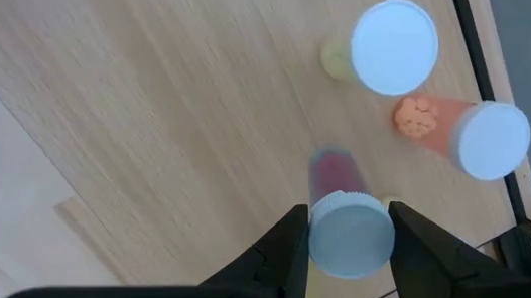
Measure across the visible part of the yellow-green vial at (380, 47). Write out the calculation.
True size ≈ 2.6 cm
Edges: (359, 17), (411, 91)
Size in the image = √((411 − 359)² + (91 − 17)²) = 90 px
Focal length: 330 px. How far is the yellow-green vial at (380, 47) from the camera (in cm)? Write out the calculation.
Distance from the camera = focal length × true size / size in the image = 330 × 2.6 / 90 = 9.5 cm
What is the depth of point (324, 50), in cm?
14.4
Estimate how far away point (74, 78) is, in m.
0.134
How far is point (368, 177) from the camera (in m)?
0.171
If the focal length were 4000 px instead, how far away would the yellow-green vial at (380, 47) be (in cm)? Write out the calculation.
Distance from the camera = focal length × true size / size in the image = 4000 × 2.6 / 90 = 115.6 cm
